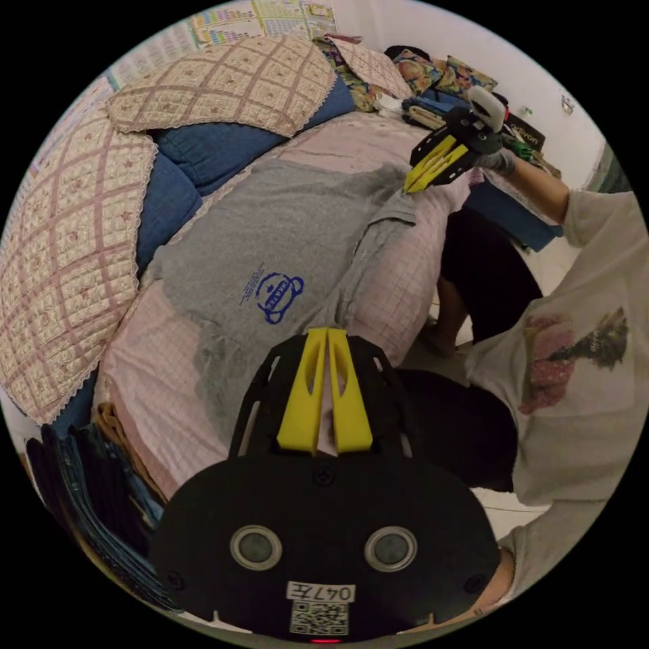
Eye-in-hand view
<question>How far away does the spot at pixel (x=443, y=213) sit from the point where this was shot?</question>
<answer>43.1 cm</answer>
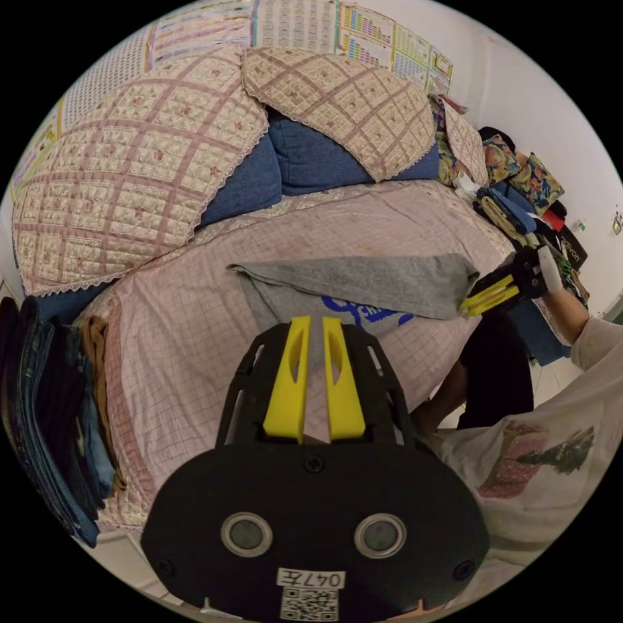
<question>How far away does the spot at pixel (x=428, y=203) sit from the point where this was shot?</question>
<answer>76.5 cm</answer>
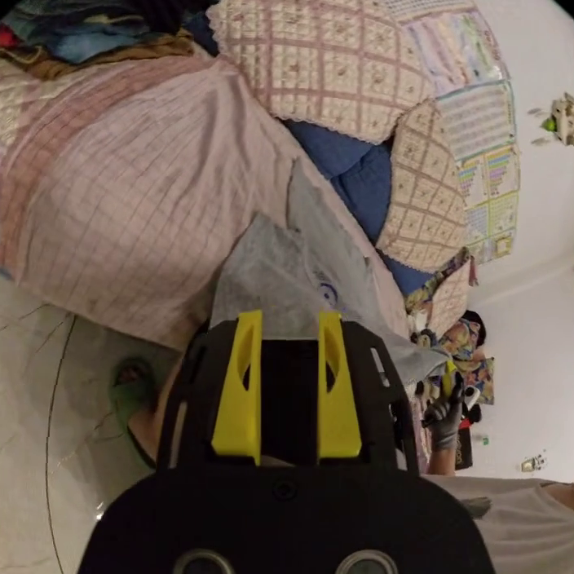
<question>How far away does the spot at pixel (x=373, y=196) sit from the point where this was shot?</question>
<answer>105.0 cm</answer>
